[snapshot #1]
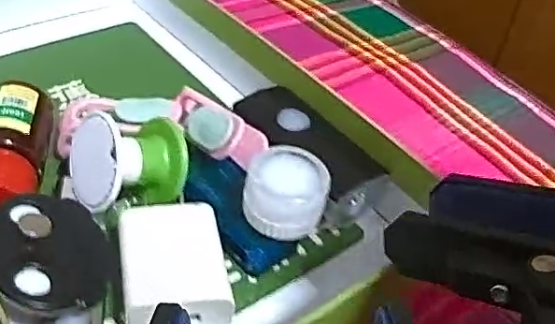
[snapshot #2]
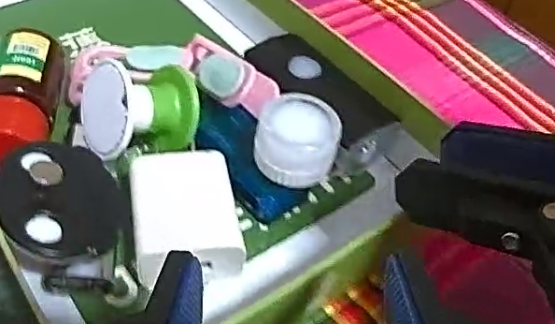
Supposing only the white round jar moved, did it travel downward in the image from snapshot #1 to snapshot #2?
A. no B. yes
A
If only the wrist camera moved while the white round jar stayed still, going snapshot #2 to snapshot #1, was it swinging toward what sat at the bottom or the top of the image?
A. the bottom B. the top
B
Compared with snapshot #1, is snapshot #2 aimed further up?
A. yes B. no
B
